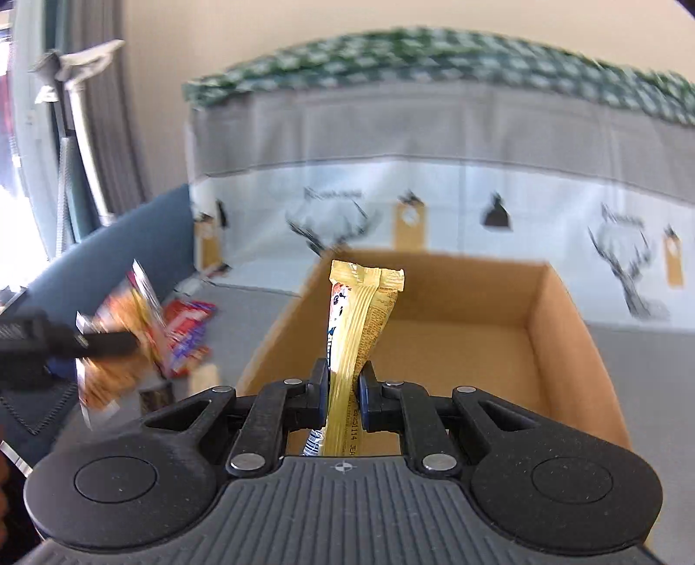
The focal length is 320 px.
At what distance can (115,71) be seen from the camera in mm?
676

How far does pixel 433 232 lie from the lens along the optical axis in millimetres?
586

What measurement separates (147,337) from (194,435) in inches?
5.76

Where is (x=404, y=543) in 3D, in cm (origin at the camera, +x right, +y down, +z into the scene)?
(0.9, 3.7, 3.6)

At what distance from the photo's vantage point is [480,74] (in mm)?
474

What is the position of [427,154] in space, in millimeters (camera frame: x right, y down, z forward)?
(156, -257, 557)

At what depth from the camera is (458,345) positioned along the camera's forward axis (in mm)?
384

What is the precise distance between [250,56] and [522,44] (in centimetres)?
69.3

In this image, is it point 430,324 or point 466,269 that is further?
point 430,324

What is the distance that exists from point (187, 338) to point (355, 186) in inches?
15.99

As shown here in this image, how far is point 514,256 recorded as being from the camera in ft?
1.788

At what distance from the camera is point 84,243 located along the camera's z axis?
0.419m

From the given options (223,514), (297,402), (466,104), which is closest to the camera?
(223,514)

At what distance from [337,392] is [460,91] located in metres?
0.609

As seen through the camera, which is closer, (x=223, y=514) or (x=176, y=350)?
(x=223, y=514)

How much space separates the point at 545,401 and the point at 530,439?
303mm

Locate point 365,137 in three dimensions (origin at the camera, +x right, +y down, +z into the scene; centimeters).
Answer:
(4.1, -29.8, 57.8)

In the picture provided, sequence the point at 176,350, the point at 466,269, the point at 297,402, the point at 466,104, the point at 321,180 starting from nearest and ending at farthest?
1. the point at 297,402
2. the point at 466,269
3. the point at 176,350
4. the point at 466,104
5. the point at 321,180

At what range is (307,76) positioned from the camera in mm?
539

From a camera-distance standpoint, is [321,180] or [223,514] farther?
[321,180]

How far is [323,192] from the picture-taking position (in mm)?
623

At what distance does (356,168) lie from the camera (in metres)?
0.597

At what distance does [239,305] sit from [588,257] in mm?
653
